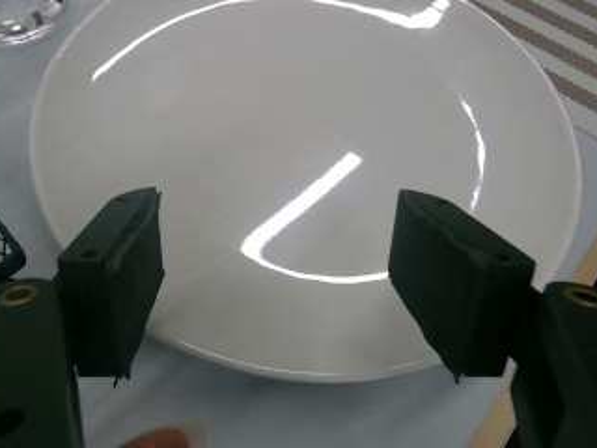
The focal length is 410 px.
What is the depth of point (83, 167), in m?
0.150
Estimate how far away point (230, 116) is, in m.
0.174
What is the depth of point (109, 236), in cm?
7.8
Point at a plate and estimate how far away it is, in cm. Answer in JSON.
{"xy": [305, 120], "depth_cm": 17.5}
